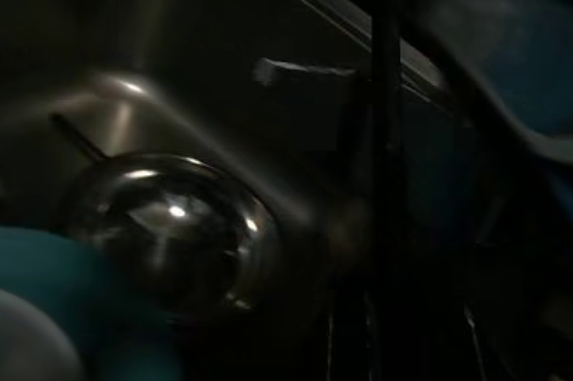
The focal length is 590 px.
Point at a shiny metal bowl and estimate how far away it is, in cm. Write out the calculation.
Pixel: (170, 228)
Edge pixels: (98, 165), (265, 294)
Apparent size = sqrt((265 - 98)^2 + (294 - 165)^2) = 211 px
Physical size ≈ 16.1 cm
Depth = focal length * physical size / apparent size = 590 * 16.1 / 211 = 45.0 cm
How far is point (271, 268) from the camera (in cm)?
47.8
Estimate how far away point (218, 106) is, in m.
0.57
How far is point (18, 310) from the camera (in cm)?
31.3
